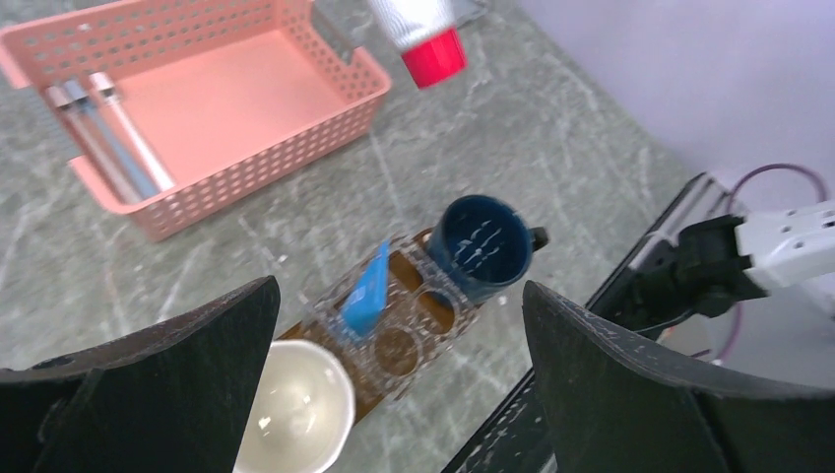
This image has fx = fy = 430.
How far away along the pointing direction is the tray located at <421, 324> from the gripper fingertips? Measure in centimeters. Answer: 7.7 cm
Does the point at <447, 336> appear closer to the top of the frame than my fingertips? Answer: no
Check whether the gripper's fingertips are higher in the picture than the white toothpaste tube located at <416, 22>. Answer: no
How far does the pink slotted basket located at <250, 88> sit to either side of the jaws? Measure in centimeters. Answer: 19.5 cm left
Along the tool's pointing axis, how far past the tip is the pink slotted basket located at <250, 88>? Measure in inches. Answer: 14.7 in
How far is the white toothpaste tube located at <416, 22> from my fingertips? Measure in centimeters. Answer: 11.7 cm
